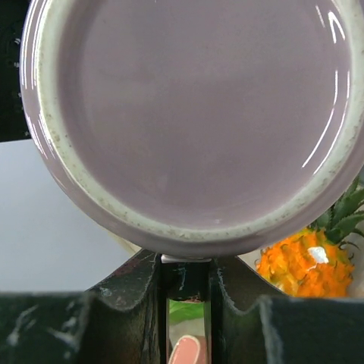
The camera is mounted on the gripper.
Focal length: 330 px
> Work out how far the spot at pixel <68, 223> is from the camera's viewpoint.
0.742 metres
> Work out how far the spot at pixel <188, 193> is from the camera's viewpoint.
0.082 metres
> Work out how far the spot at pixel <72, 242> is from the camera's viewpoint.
0.757 metres
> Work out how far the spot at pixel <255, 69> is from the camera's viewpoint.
0.081 metres
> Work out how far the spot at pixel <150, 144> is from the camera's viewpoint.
0.080 metres
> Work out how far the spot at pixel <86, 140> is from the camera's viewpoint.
0.079 metres
